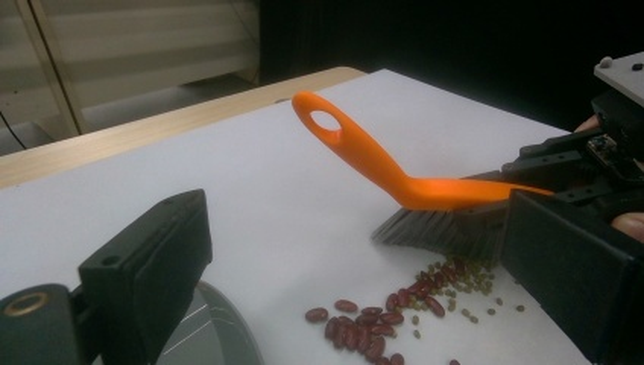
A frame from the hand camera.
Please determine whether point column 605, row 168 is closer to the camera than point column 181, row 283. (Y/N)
N

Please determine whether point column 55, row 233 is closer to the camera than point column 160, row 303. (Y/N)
N

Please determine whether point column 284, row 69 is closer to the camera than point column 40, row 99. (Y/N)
N

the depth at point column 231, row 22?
about 1.517 m

